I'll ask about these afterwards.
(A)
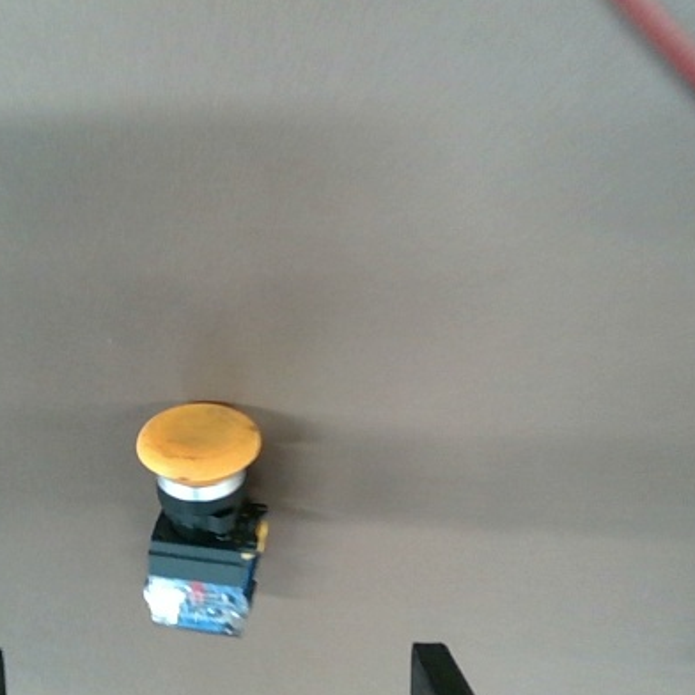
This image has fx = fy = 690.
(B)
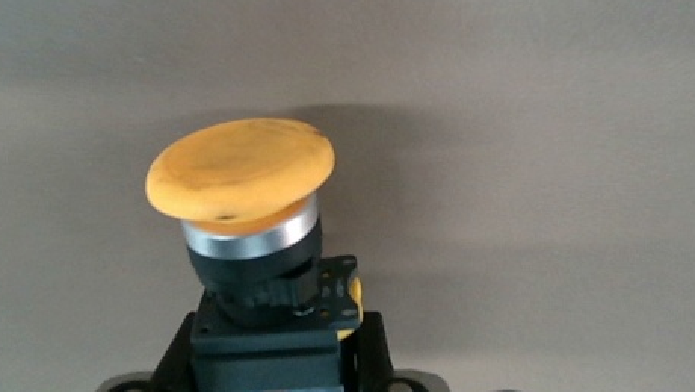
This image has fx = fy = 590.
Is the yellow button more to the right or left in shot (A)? Left.
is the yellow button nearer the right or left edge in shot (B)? Left.
